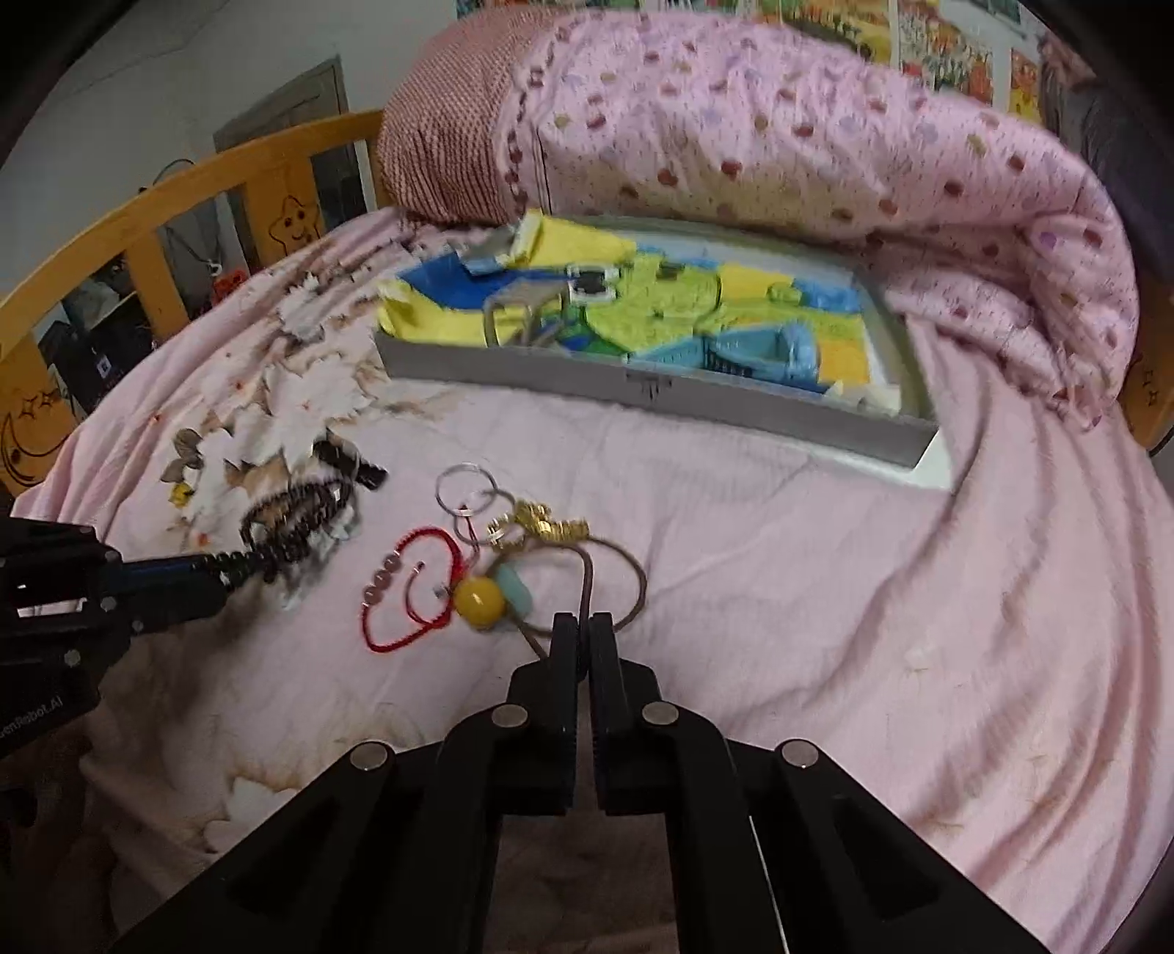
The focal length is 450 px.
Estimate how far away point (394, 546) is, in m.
0.189
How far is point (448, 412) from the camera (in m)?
0.245
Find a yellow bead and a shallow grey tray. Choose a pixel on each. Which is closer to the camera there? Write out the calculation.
Yellow bead: pixel (478, 601), depth ≈ 15.8 cm
Shallow grey tray: pixel (899, 439), depth ≈ 19.3 cm
Compare the depths: 15.8 < 19.3
Answer: yellow bead
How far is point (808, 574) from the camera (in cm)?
16.8
